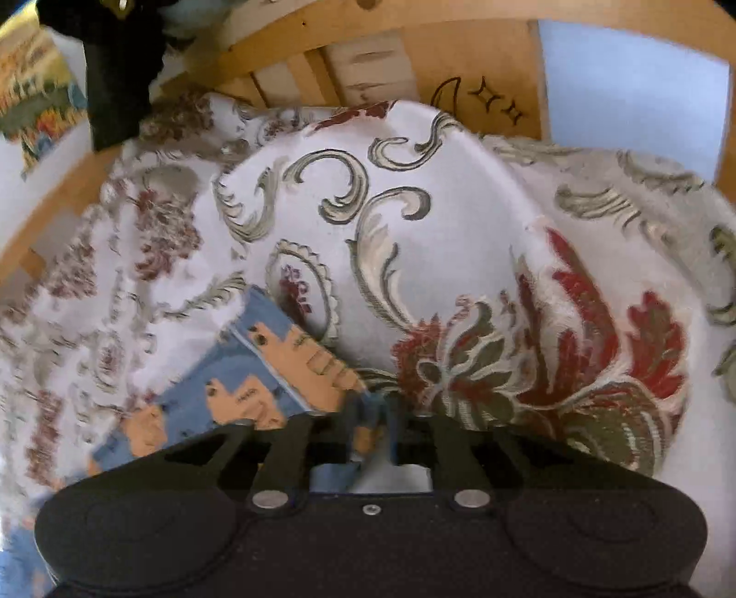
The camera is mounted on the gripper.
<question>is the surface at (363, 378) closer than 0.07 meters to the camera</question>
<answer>No.</answer>
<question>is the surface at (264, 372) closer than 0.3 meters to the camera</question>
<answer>Yes.</answer>
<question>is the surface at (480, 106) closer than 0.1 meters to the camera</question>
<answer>No.</answer>
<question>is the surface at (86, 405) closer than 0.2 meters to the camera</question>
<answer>No.</answer>
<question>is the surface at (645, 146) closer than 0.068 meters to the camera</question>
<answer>No.</answer>
